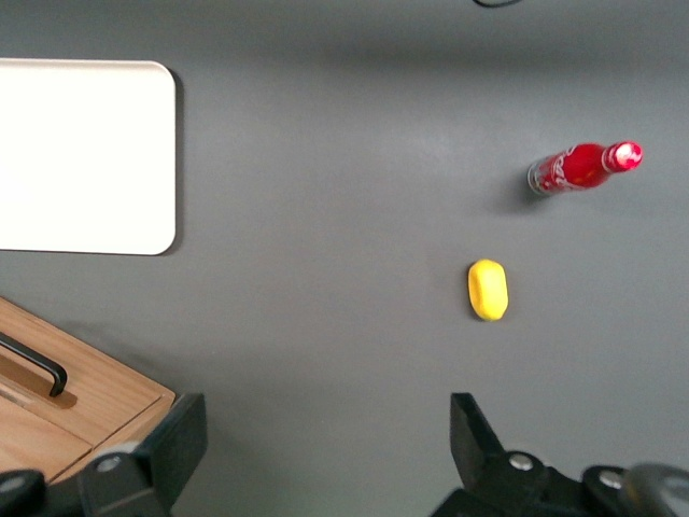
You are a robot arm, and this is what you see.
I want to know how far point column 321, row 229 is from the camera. about 22.6 inches
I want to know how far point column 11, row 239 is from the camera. about 23.1 inches
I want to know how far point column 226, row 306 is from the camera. about 23.1 inches
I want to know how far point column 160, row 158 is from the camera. about 22.4 inches
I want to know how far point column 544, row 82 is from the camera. about 21.5 inches
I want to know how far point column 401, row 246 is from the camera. about 22.6 inches
